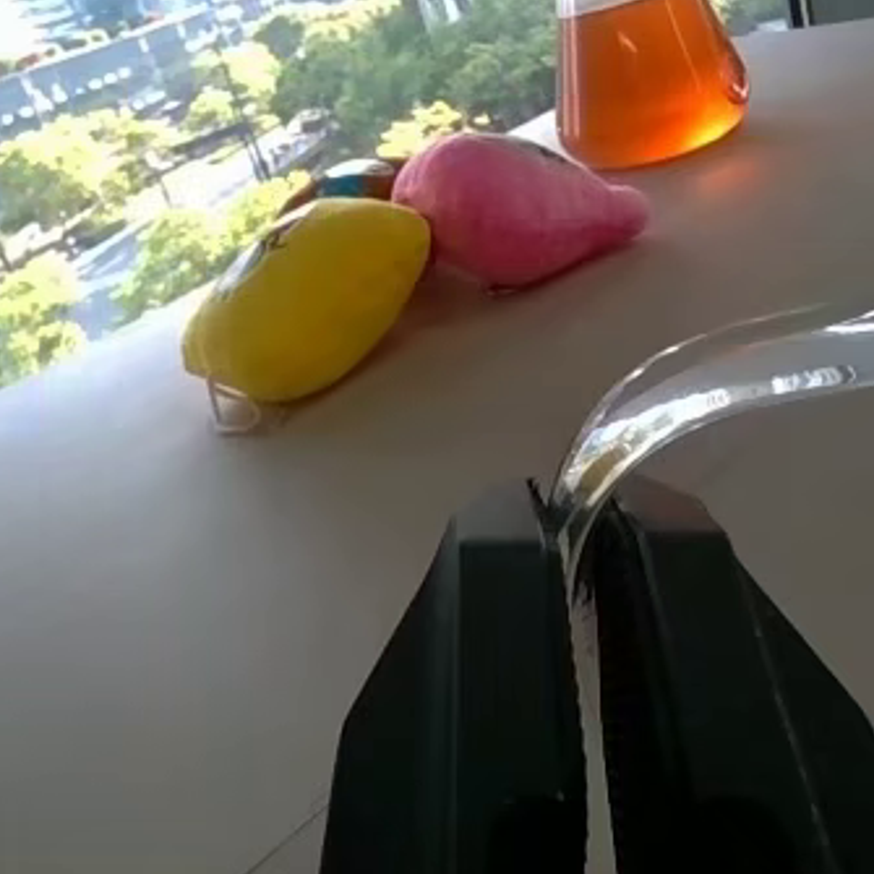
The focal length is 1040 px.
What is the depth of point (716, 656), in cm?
6.9
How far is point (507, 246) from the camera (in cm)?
39.1
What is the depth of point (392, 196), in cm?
41.1
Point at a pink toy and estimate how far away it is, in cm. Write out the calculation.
Pixel: (512, 207)
Edges: (406, 166), (598, 254)
Apparent size = sqrt((598 - 406)^2 + (254 - 166)^2) = 211 px
Actual size ≈ 8.3 cm
Depth = focal length * actual size / apparent size = 1040 * 8.3 / 211 = 40.9 cm
